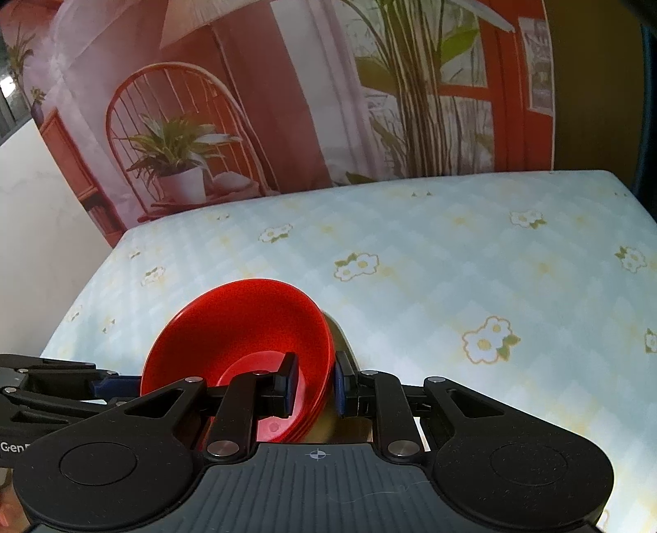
### I want to know how far the spot at (x=129, y=178) is from the camera. Tell me briefly.
Estimated at 65 cm.

### Looking at this photo, what's the depth of the spot at (x=142, y=315)? Tell me briefly.
Depth: 36 cm.

### Find the depth of the spot at (x=313, y=218). Tell me briefly.
About 40 cm from the camera.

### So how far away from us is the spot at (x=54, y=260) in this picture? Tell me briefly.
Roughly 85 cm from the viewpoint.

### Work out how far the spot at (x=531, y=153) is from the camera's viewpoint. Tell me briefly.
It's 35 cm away.

### Looking at this photo, what's the depth of the spot at (x=242, y=222)? Tell me briefly.
Its depth is about 45 cm.

